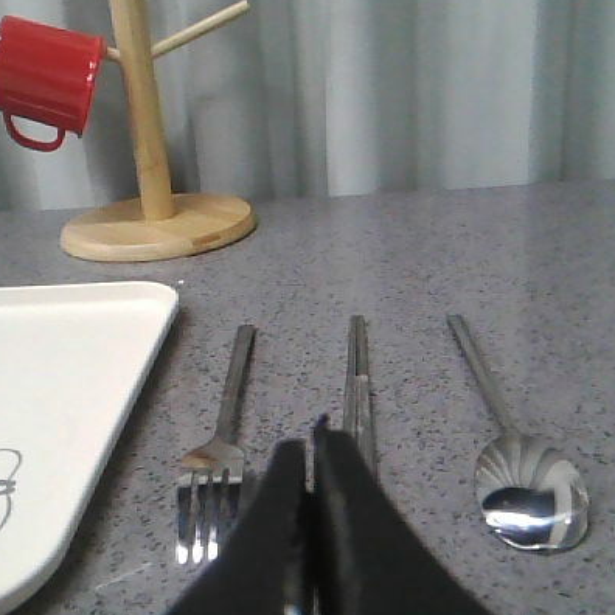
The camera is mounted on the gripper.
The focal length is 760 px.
### What's the left-right separation from the fingertips to the spoon, in mm? Number only. Count right as positive.
+75

### Before grasping, in my camera's picture, do I need to go up or down to point straight at the spoon?
down

### What is the forward (approach-axis) distance from the jaw tips to the fork at (210, 471), in mm? Number only.
133

